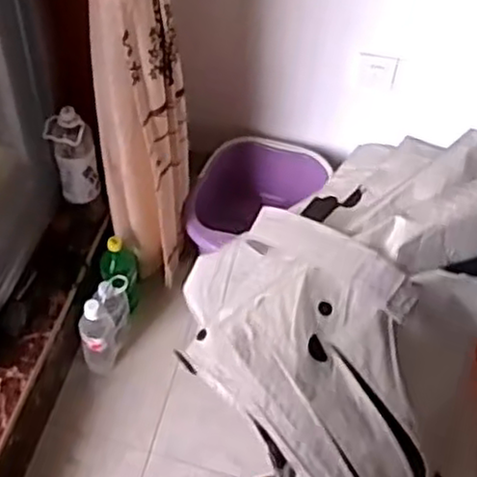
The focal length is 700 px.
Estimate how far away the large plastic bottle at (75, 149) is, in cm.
150.0
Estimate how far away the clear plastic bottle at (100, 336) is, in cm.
151.6
